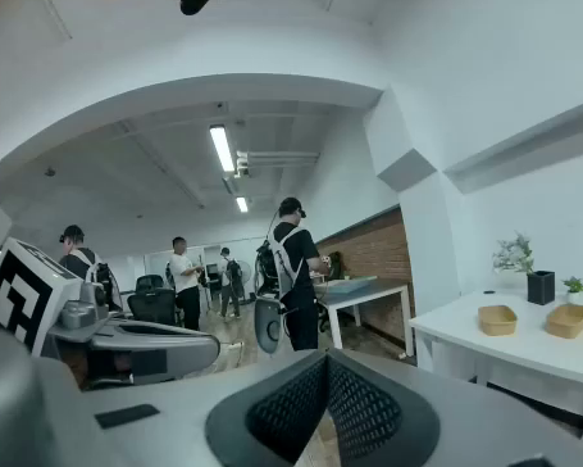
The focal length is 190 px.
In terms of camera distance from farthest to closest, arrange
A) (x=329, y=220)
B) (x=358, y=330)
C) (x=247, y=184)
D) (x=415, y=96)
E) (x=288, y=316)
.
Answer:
(x=247, y=184), (x=329, y=220), (x=358, y=330), (x=288, y=316), (x=415, y=96)

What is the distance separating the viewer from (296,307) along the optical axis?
57.85 inches

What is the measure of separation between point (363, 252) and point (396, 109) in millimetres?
1705

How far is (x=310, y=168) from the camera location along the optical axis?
3.688m

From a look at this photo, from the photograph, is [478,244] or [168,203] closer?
[478,244]

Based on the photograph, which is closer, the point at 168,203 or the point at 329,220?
the point at 329,220

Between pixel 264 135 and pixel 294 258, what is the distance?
2653 millimetres

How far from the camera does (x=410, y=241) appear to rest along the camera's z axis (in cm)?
122.5

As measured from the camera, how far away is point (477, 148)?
672 mm

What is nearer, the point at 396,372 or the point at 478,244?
the point at 396,372

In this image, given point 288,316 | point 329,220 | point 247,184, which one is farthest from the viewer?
point 247,184

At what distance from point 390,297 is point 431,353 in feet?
4.268

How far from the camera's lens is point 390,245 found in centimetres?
176.9

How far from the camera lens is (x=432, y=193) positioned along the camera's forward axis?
0.987m

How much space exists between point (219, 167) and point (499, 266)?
15.757 ft

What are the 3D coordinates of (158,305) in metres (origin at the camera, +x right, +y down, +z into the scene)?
(-1.480, 0.744, 1.870)

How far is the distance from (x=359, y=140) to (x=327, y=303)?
5.479ft

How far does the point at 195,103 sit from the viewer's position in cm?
110.6

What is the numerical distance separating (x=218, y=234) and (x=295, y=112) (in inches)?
166.94

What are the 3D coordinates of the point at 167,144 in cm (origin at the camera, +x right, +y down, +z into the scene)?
(-224.7, -160.0, 314.6)

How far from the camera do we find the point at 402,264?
1.590m

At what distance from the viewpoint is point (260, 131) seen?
3.128 m

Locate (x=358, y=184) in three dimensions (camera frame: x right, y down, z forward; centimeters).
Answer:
(71.9, -55.8, 202.7)
